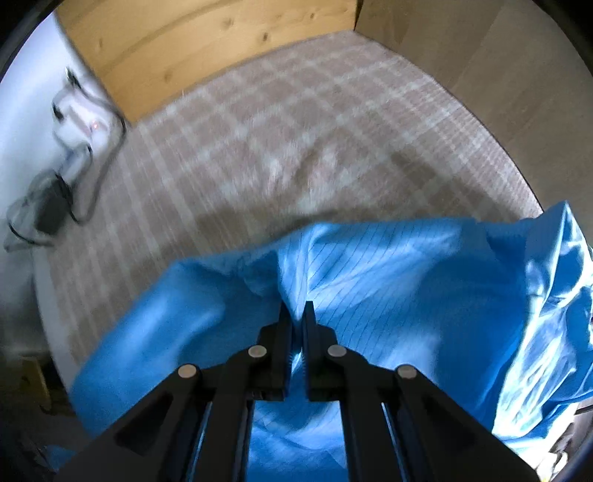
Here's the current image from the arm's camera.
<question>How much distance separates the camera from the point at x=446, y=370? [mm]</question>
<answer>127 mm</answer>
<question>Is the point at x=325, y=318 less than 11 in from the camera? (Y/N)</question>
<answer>Y</answer>
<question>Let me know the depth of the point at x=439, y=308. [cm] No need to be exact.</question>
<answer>14 cm</answer>
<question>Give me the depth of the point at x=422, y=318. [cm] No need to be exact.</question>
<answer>14 cm</answer>
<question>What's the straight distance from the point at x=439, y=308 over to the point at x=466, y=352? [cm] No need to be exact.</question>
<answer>5 cm</answer>
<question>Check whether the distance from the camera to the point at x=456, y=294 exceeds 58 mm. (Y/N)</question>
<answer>Y</answer>
